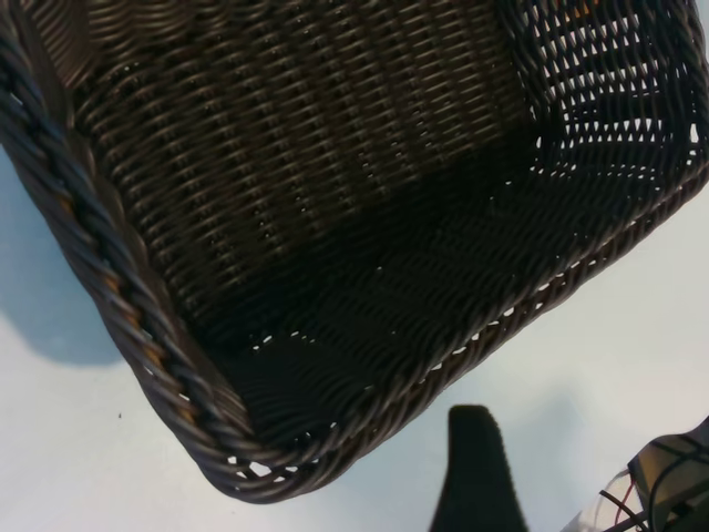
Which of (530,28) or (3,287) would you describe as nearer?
(3,287)

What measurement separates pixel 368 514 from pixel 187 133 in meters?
0.255

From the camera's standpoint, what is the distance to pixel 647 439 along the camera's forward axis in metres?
0.527

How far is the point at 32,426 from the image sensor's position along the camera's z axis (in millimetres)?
254

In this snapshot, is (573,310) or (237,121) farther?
(573,310)

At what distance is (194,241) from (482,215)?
0.165m

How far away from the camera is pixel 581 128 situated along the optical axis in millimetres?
357

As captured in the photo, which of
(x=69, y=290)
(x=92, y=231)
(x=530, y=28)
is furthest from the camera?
(x=530, y=28)

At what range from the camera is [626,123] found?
1.114ft

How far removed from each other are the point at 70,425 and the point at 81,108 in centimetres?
14.2

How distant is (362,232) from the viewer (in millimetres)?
329

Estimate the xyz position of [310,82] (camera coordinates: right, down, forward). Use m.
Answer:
(-0.027, -0.090, 0.306)

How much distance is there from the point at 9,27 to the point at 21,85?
1.9 cm

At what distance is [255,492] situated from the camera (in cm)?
20.1

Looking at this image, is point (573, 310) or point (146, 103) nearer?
point (146, 103)

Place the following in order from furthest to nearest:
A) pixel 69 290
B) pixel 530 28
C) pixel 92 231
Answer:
pixel 530 28 → pixel 69 290 → pixel 92 231

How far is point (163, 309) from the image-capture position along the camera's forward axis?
19.7 cm

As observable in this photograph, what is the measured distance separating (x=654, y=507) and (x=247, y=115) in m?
0.498

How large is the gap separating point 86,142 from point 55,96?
0.042 m

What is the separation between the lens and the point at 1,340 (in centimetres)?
24.5

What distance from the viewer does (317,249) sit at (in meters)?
0.315

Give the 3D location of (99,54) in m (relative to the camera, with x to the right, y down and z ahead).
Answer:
(-0.113, -0.085, 0.249)

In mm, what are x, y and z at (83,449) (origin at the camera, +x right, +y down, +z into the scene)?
(-128, 91, 267)
